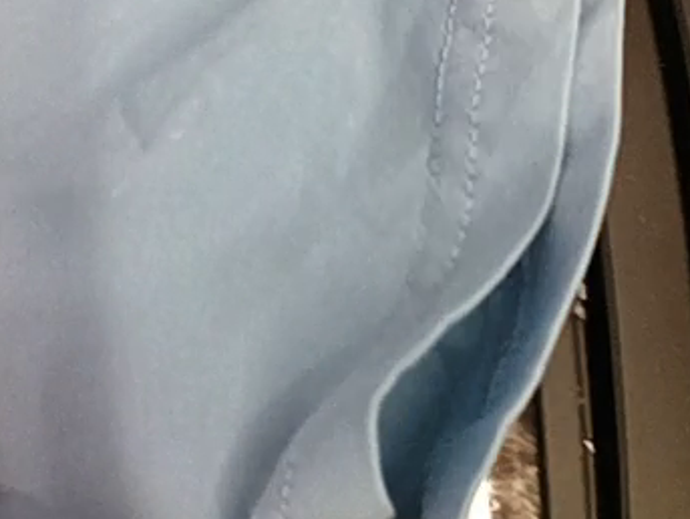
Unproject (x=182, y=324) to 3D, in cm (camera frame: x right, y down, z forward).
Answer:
(-2.8, 1.2, 11.8)

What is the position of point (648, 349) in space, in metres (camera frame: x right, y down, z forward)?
(0.063, 0.020, 0.135)

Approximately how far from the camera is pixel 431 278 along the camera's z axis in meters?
0.12

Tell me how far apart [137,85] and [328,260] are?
0.156 ft

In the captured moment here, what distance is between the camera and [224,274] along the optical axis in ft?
0.39

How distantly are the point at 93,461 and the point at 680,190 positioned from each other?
13.1 centimetres

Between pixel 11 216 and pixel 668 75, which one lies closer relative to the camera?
pixel 11 216

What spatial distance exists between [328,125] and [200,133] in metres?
0.02

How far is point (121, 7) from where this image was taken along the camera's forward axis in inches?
4.78

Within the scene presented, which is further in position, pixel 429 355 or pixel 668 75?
pixel 668 75

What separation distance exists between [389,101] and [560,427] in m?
0.07

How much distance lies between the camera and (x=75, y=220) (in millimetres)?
119

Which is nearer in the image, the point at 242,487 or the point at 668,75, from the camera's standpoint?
the point at 242,487

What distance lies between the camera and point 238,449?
11.6cm

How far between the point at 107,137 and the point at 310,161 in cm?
3.8

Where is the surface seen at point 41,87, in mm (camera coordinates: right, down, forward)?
(-58, -31, 119)

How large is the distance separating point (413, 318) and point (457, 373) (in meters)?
0.01

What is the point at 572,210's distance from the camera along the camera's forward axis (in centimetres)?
11.4

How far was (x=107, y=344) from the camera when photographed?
0.12 metres

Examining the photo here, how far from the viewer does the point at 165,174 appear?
0.392 ft

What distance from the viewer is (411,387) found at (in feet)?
0.36
